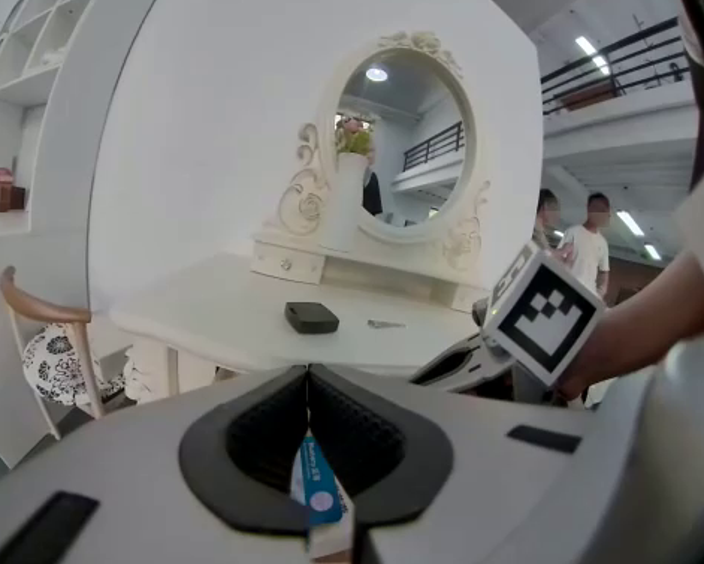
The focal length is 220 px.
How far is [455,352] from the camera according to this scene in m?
0.221

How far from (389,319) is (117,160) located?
95.7 centimetres

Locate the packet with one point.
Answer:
[314, 482]

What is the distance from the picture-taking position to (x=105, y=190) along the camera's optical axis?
447mm

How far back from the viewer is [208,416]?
60mm

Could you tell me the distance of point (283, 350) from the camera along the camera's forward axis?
0.828 feet

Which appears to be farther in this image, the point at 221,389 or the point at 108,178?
the point at 108,178

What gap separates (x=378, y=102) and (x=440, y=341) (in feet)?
2.206

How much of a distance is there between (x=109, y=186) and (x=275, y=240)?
26.20 inches

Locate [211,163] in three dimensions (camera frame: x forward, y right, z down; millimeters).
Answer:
(514, -395, -342)

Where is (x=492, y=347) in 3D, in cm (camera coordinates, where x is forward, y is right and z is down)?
(16.3, 10.8, 5.1)

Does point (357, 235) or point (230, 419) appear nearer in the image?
point (230, 419)

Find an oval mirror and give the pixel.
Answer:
(402, 153)

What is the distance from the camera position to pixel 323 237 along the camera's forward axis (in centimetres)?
54.0

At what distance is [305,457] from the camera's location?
0.240 m

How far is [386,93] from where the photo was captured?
1.873ft

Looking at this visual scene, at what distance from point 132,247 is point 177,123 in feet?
1.432

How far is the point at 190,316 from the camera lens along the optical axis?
0.810ft

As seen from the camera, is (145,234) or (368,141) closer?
(368,141)
